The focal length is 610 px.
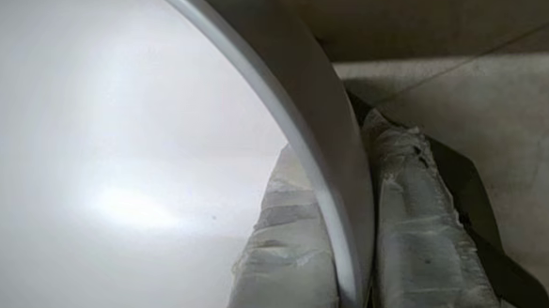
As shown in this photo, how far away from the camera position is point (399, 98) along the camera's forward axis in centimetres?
71.2

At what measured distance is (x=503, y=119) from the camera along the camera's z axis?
0.683 meters

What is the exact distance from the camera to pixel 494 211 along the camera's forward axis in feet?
2.410

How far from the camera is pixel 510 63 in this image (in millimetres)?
654

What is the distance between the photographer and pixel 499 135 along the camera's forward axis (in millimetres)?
691

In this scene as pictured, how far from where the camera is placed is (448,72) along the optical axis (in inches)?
26.81
